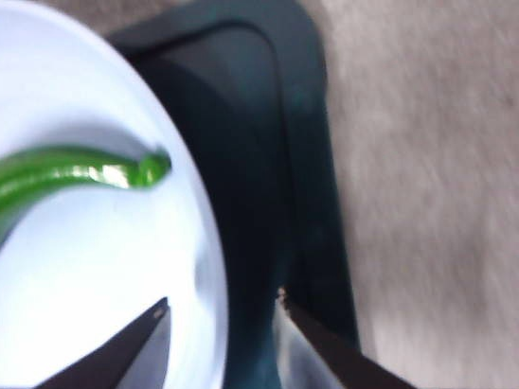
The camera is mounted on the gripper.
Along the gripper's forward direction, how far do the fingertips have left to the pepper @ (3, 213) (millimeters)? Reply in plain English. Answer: The approach-axis offset between the TCP and the pepper @ (3, 213) is 49 mm.
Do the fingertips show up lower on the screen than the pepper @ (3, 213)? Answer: Yes.
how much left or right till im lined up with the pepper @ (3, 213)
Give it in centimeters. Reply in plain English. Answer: Seen from the wrist camera, the pepper @ (3, 213) is offset from the fingertips by 8.4 cm left.
